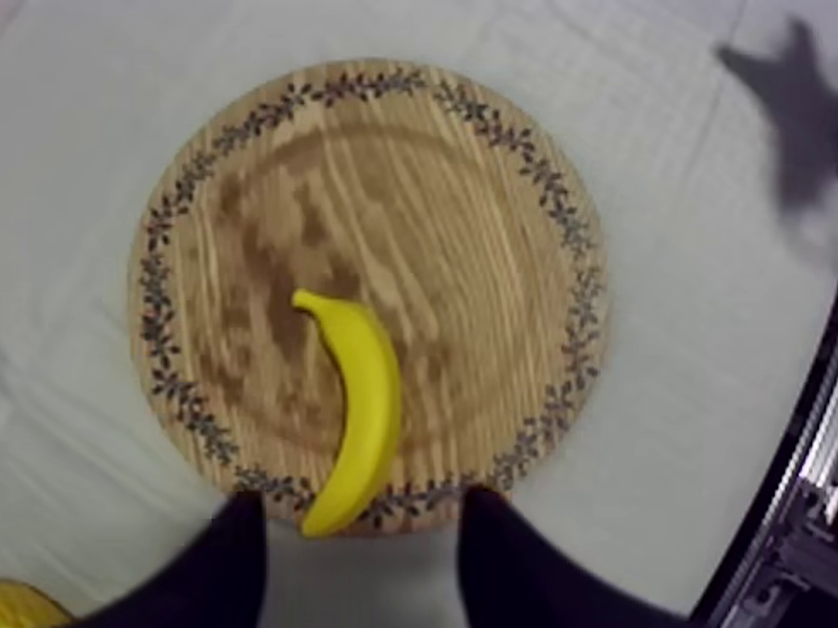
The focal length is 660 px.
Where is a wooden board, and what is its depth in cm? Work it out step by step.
Position in the image: (369, 188)
Edge pixels: (128, 313), (603, 281)
Apparent size = √((603 - 128)² + (313 - 281)²) = 476 px
True size ≈ 32.2 cm
Depth = focal length · true size / apparent size = 660 · 32.2 / 476 = 44.6 cm
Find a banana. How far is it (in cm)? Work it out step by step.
Position in the image: (354, 333)
Edge pixels: (344, 300), (354, 519)
Apparent size = √((354 - 344)² + (519 - 300)²) = 219 px
True size ≈ 13.6 cm
Depth = focal length · true size / apparent size = 660 · 13.6 / 219 = 41.0 cm
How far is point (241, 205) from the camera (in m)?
0.444
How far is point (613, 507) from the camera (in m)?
0.396
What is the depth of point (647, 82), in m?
0.421
